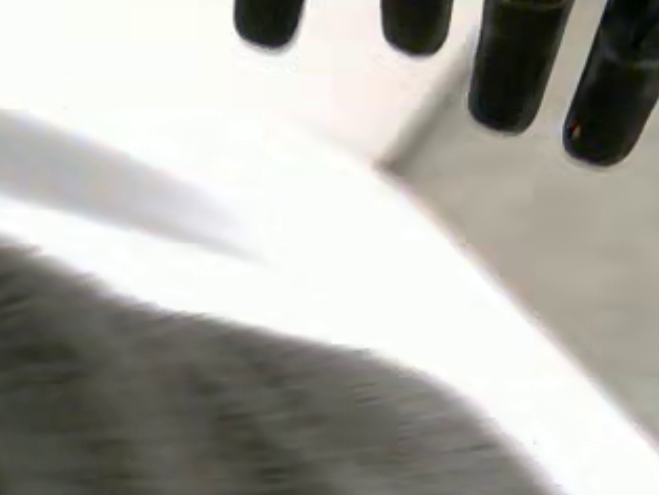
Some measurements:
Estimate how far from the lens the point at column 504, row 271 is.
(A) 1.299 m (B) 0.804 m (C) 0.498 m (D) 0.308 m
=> B
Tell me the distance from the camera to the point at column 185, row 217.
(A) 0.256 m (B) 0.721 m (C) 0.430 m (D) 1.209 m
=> C
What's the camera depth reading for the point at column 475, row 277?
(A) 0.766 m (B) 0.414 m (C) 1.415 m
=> A
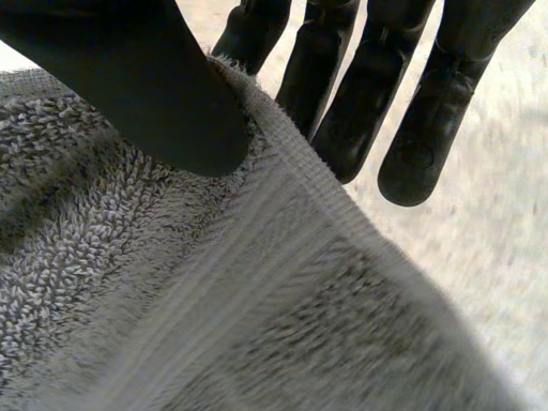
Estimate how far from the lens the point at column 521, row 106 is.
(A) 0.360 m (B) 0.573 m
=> B
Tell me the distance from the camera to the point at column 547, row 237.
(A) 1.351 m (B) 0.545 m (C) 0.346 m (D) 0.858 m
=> B
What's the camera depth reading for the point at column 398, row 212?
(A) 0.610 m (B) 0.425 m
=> A
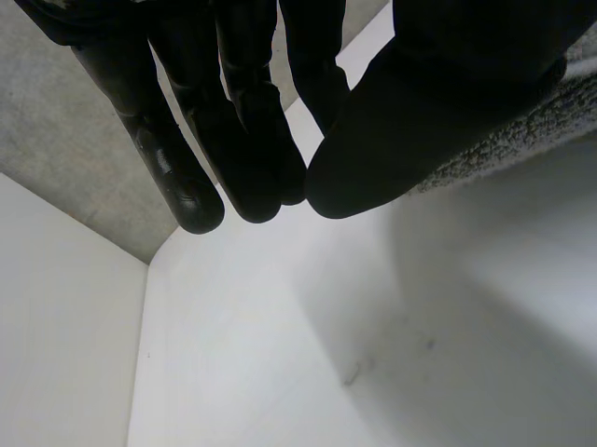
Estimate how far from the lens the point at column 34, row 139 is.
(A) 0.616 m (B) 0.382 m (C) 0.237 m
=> A
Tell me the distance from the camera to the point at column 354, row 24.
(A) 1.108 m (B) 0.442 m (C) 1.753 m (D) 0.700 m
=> D
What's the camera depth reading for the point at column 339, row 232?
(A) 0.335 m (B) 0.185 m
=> A
